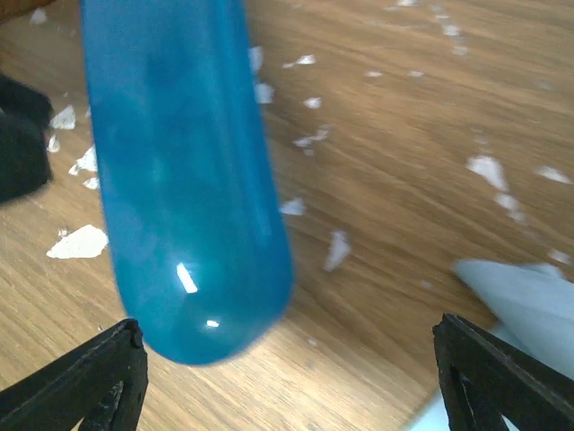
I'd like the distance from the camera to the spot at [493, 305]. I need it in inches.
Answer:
4.4
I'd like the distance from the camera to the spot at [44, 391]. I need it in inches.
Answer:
2.4
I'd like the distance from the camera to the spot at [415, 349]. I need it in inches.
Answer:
4.8
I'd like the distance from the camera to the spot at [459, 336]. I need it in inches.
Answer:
3.4
